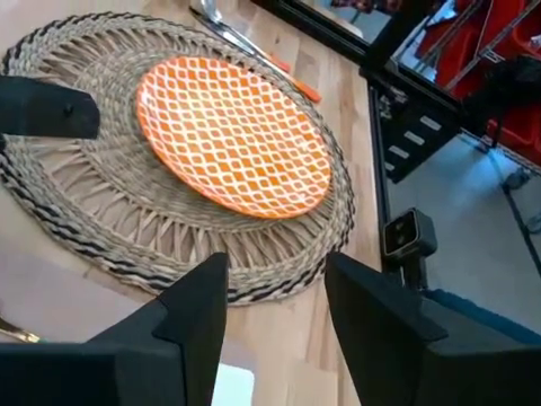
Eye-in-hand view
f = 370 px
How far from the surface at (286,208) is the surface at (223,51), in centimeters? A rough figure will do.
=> That's roughly 27 cm.
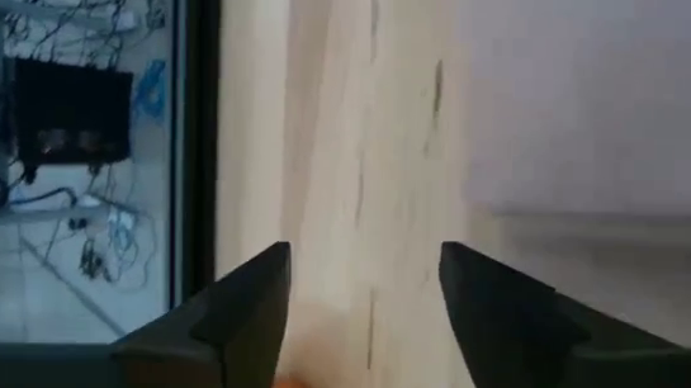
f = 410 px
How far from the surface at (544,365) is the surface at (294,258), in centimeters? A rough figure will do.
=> That's roughly 13 cm.
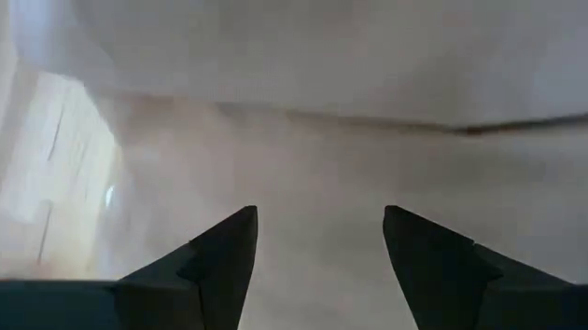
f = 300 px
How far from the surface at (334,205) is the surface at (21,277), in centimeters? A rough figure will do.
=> That's roughly 18 cm.
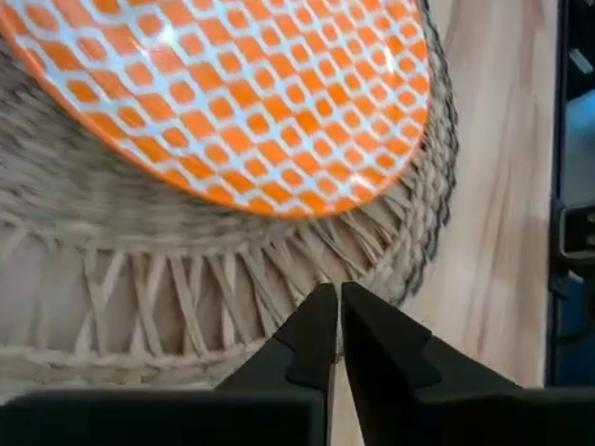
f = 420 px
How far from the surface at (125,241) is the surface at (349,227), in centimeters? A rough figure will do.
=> That's roughly 11 cm.
